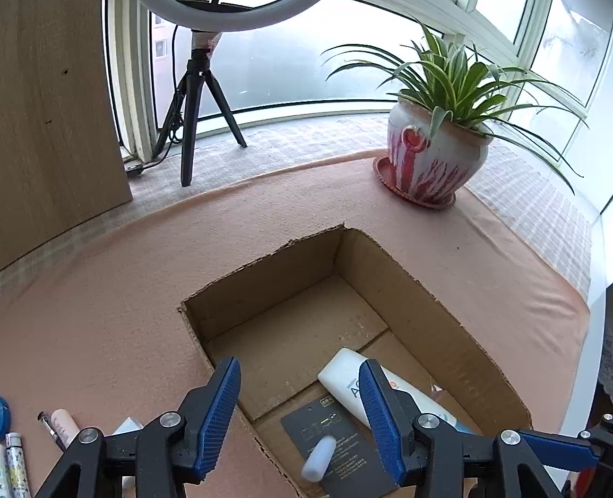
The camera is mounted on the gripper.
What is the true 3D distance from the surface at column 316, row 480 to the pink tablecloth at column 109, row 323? 22.8 cm
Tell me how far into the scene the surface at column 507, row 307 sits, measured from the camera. 31.7 cm
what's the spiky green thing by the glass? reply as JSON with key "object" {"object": "potted plant"}
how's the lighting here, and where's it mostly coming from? bright daylight from behind
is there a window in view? yes, at the back
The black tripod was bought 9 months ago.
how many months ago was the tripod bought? The tripod was bought 9 months ago.
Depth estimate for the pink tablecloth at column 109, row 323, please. 22.6 cm
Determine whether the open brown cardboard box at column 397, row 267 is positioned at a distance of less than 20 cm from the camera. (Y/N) N
